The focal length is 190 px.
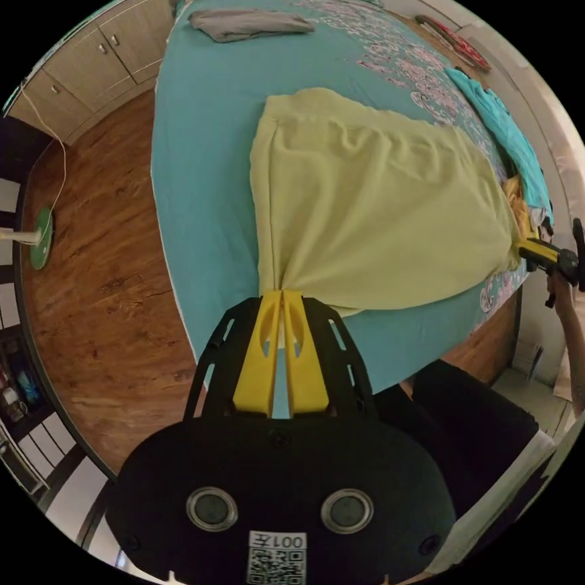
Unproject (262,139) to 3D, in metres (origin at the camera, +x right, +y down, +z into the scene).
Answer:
(-0.031, -0.163, 0.160)

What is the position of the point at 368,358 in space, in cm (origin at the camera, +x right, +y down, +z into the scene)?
(9.4, 8.1, 21.4)

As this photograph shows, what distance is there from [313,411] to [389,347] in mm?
196

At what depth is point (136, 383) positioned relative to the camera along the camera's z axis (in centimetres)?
63.0

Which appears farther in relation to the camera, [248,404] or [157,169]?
[157,169]

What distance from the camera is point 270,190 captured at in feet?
0.566

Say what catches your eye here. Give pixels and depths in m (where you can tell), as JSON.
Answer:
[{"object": "light yellow hoodie", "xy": [369, 215], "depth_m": 0.183}, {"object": "folded grey garment", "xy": [247, 23]}, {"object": "bed", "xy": [215, 167], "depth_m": 0.169}]

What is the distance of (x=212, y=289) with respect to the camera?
0.183 m

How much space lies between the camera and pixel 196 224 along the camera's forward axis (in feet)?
0.571

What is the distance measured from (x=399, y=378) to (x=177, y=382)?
81.8 cm

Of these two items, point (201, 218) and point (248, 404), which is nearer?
point (248, 404)

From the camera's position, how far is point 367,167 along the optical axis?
168 millimetres

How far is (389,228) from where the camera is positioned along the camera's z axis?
7.38 inches

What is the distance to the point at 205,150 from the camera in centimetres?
16.5

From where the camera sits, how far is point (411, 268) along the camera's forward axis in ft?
0.661

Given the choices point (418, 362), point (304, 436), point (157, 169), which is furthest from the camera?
point (418, 362)

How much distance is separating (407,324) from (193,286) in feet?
0.855

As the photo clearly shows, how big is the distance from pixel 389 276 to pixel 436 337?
13.3 cm
